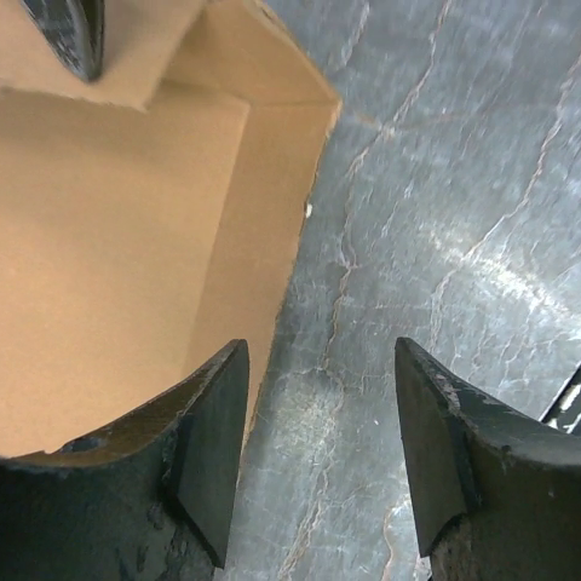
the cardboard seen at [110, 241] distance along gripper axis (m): 0.098
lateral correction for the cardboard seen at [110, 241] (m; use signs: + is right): -0.109
